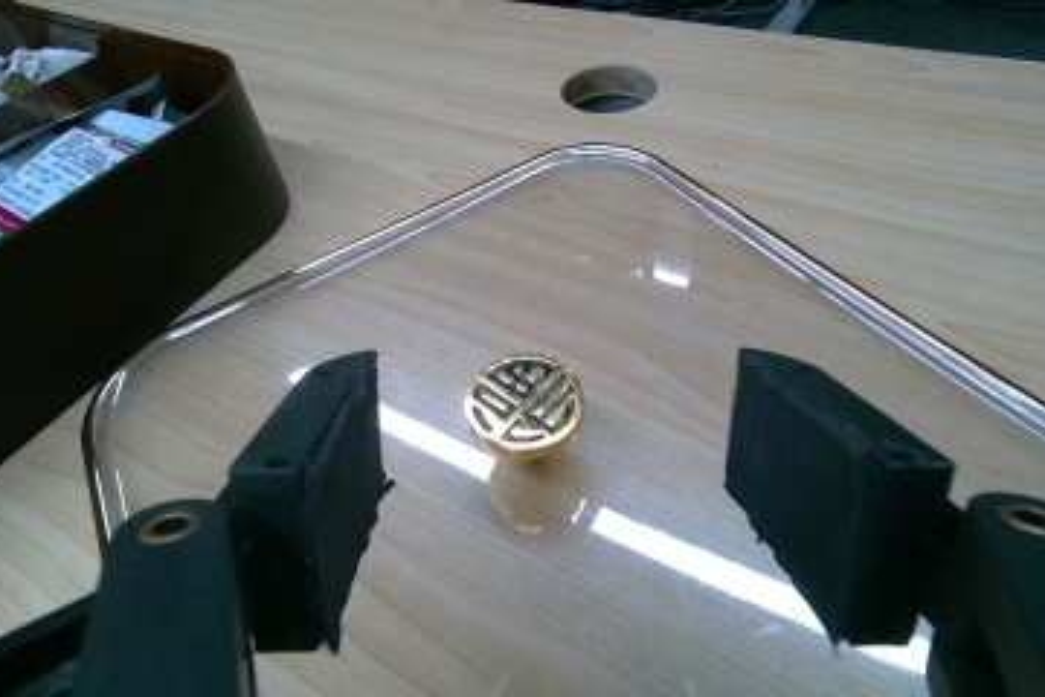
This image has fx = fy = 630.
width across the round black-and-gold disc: 0.032 metres
